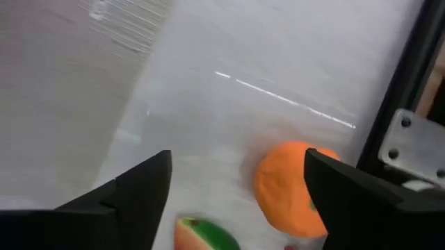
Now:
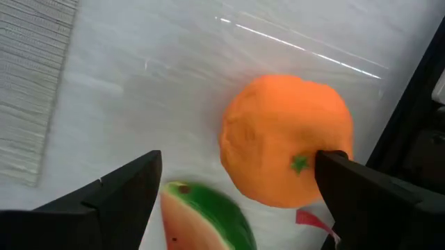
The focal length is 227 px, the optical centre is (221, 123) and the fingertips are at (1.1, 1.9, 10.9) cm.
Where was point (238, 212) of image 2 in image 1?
[236, 245]
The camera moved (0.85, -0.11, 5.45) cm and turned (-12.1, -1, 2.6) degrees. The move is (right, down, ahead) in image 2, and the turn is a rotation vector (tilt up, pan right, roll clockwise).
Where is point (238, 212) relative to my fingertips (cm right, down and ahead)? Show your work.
In image 1: (236, 245)
Lens distortion: small
Corrected for the turn = (236, 245) rotated by (12.1, 1, -2.6) degrees = (243, 188)
Parallax in y = 188 - 212 = -24 px
Pixels from centre = 188 - 123 = 65 px
Depth = (focal length × move down - pixels from centre × move ahead) / parallax = (227 × (-0.11) - 65 × 5.45) / (-24) = (-24.97 - 354.25) / (-24) = -379.22 / (-24) = 15.8 cm
Right of the camera = (x - centre x) × depth / focal length = (238 - 221) × 15.8 / 227 = 1.2 cm
Down from the camera = (y - centre y) × depth / focal length = (212 - 123) × 15.8 / 227 = 6.2 cm
Offset = (right, down, depth) - fingertips = (1.2, 6.2, 15.8) - (1.1, 1.9, 10.9) = (0.1, 4.3, 4.9) cm
If I closed now, would that point be between the fingertips? no
